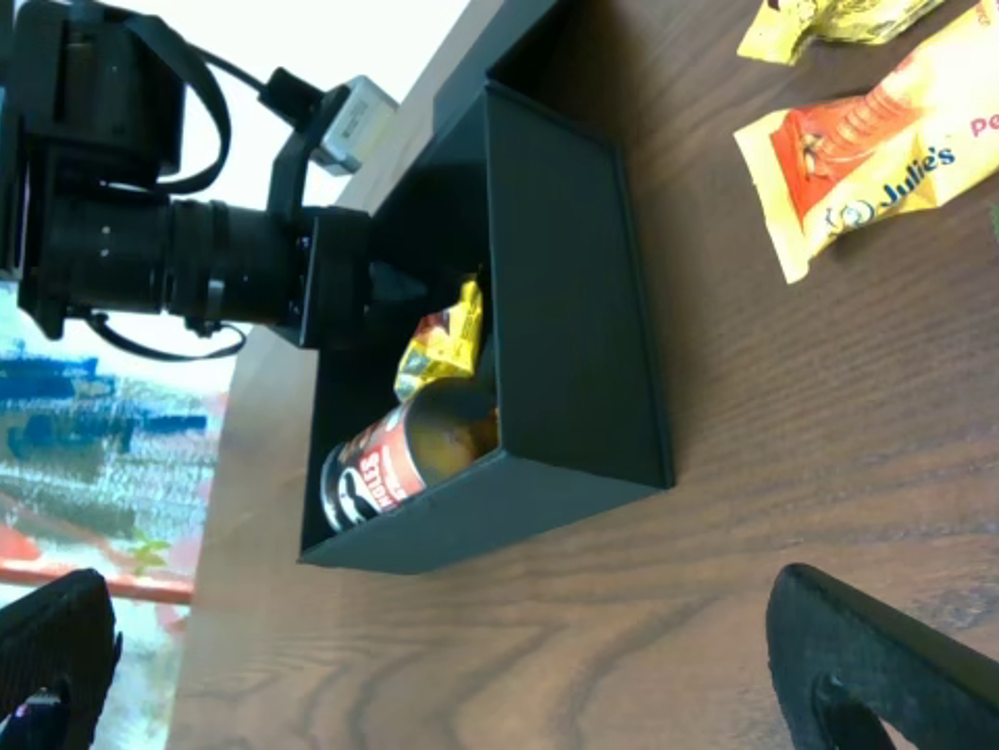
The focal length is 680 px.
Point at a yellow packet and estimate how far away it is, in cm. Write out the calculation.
Position in the image: (860, 159)
Endpoints: (903, 64), (968, 185)
Apparent size = sqrt((968 - 903)^2 + (185 - 64)^2) = 137 px
Physical size: about 3.8 cm
Distance from the camera = focal length * physical size / apparent size = 680 * 3.8 / 137 = 18.9 cm
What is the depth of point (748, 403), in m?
0.235
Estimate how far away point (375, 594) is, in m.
0.448
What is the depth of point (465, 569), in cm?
36.4
